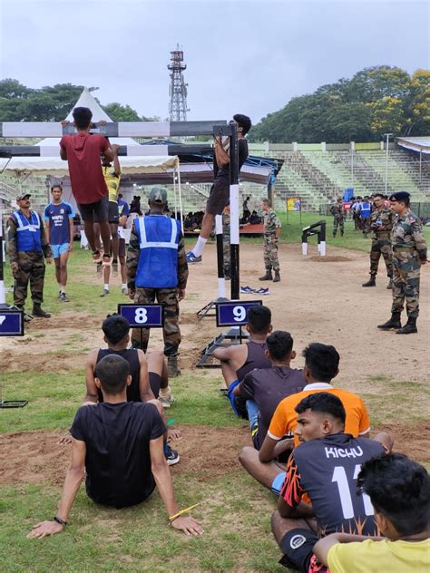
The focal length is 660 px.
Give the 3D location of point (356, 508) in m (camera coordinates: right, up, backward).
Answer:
(0.67, -1.05, -3.10)

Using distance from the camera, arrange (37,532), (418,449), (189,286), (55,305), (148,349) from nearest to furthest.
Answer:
(37,532) < (418,449) < (148,349) < (55,305) < (189,286)

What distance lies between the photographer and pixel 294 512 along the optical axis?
362cm

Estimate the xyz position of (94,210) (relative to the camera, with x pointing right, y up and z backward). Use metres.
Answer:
(-1.28, 0.80, -6.96)

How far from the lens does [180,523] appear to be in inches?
158

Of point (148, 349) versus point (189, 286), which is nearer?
point (148, 349)

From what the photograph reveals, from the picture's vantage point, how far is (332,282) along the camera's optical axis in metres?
15.4

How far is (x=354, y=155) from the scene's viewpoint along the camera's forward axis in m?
59.9

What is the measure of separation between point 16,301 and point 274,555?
8.16 metres

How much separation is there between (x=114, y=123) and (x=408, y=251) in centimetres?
502

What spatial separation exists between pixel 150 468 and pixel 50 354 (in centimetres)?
485

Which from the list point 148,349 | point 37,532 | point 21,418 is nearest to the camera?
point 37,532

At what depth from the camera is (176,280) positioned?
23.1 feet

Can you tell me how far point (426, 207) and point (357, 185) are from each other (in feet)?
47.4

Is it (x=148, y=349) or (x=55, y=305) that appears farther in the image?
(x=55, y=305)

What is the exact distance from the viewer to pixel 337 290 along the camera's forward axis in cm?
1413

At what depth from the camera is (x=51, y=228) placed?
12008 millimetres

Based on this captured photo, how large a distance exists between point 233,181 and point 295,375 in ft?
10.9

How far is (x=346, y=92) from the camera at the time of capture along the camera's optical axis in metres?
78.0

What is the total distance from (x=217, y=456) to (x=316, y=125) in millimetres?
72871

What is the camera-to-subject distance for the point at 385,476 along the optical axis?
7.95ft

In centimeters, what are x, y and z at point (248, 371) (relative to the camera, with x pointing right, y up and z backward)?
(28, -71, -550)

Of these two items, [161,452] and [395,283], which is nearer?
[161,452]
